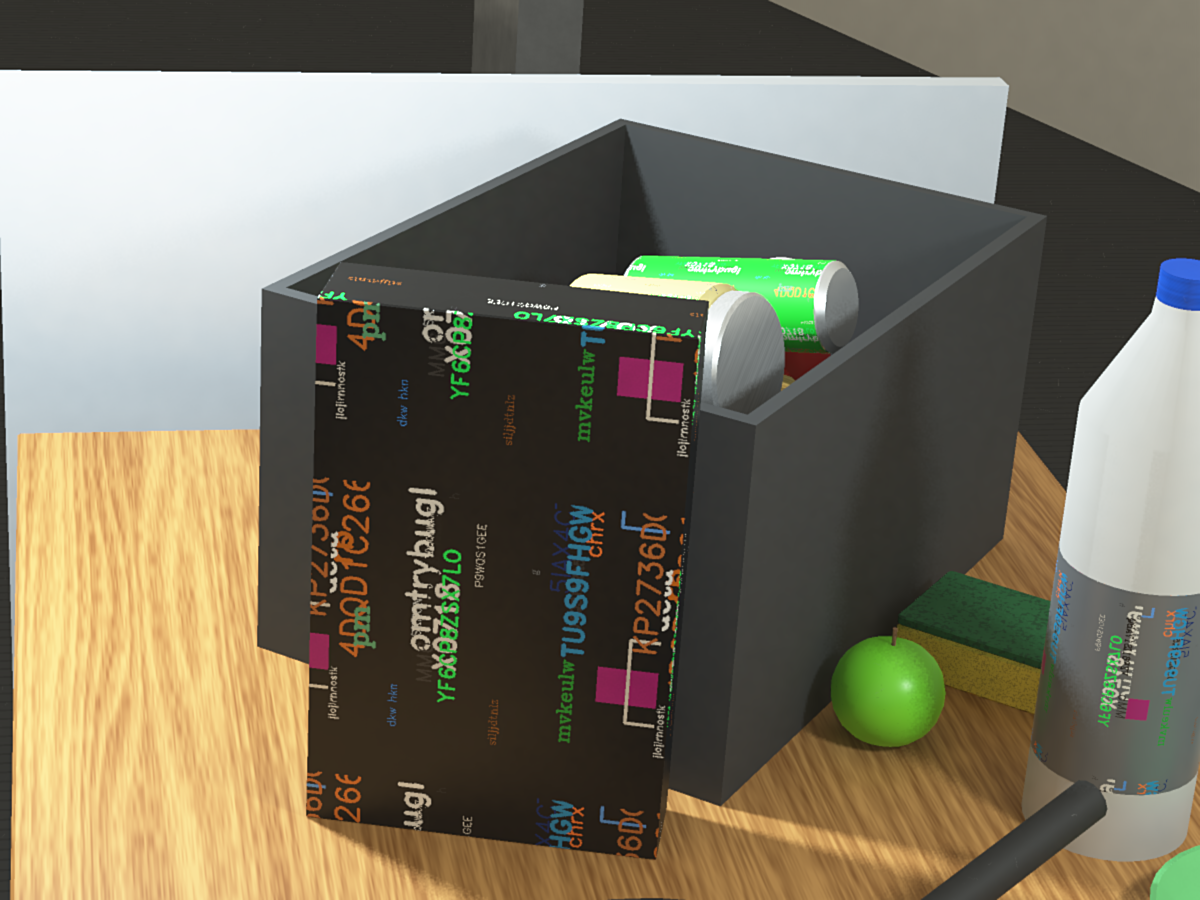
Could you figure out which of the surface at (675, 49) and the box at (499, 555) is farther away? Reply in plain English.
The surface at (675, 49), by depth.

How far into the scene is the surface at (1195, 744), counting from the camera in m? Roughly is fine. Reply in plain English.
Around 1.4 m.

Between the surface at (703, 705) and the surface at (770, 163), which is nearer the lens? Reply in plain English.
The surface at (703, 705) is in front.

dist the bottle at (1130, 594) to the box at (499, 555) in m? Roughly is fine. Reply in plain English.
Roughly 0.3 m.

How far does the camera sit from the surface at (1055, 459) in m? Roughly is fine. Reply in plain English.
It's about 3.6 m away.

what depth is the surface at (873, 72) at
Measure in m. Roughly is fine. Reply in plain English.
Somewhere near 5.2 m.

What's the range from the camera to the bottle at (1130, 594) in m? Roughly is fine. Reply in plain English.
1.4 m.

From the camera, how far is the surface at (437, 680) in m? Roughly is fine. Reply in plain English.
That's 1.4 m.

